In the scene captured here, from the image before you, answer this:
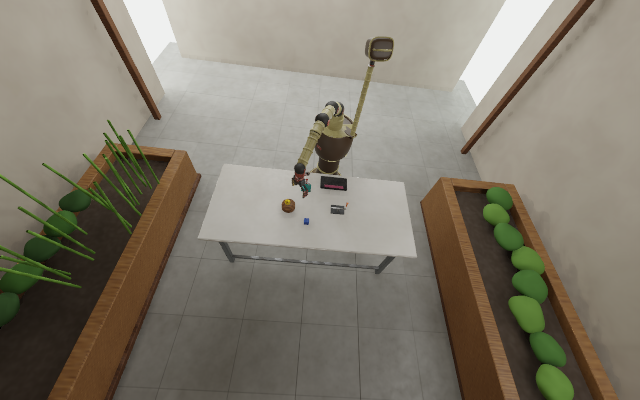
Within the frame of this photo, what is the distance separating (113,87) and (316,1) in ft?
10.064

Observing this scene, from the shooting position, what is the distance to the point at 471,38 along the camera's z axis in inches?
163.41

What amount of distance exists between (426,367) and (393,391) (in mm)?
382

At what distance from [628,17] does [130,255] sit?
4647mm

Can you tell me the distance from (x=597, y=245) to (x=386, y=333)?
78.52 inches

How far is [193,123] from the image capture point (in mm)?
3716

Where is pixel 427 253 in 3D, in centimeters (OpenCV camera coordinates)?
(126.1, 62.8, 293.4)

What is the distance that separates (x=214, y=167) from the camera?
3.305 metres

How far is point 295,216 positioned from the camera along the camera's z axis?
85.69 inches

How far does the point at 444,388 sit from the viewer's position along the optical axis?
221.7 centimetres

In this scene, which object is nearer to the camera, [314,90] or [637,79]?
[637,79]

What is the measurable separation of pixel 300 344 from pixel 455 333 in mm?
1458

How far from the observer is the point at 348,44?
4.315 metres

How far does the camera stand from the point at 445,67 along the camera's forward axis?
179.55 inches

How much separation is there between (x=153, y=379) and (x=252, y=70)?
466.0 cm

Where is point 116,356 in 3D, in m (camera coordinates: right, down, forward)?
(-1.619, 1.245, 1.990)

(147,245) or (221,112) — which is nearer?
(147,245)

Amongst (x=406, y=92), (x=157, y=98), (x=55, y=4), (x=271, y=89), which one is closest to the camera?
(x=55, y=4)

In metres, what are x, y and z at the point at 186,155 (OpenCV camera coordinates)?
(-1.500, -0.500, 2.809)

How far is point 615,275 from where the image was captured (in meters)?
2.028

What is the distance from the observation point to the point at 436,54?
438.3 cm

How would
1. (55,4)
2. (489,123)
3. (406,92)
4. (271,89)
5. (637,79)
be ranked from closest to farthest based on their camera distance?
(637,79), (55,4), (489,123), (271,89), (406,92)

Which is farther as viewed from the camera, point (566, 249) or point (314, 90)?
point (314, 90)
